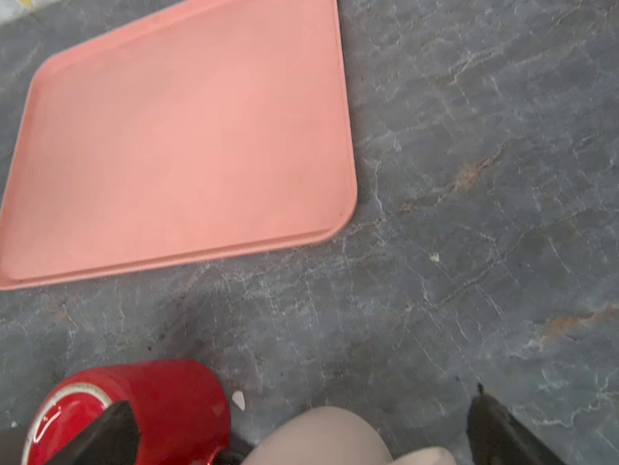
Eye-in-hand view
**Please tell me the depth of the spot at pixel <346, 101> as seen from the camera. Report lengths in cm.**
about 28.5 cm

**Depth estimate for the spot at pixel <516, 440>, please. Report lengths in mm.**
about 78 mm

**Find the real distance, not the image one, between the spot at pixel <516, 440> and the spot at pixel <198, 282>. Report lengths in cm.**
about 24.6 cm

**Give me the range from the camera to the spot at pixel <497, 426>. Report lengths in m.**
about 0.084 m

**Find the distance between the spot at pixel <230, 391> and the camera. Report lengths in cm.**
about 25.3 cm

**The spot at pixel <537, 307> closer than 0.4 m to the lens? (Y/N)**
Y

